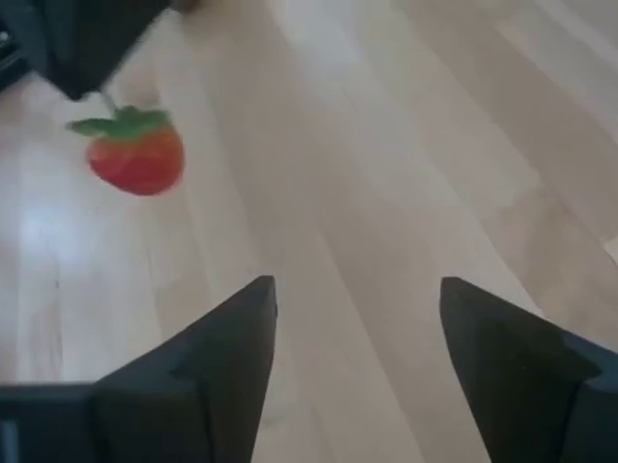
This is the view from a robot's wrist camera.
Operator: Please estimate the fingertips' distance from the small red strawberry.
Robot: Approximately 7.7cm
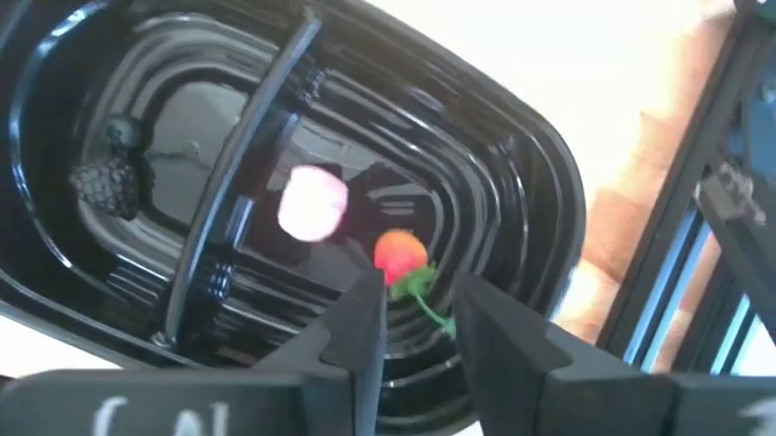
Operator: Please estimate the fingertips' distance from the dark berry at [108, 179].
Robot: Approximately 13.7cm
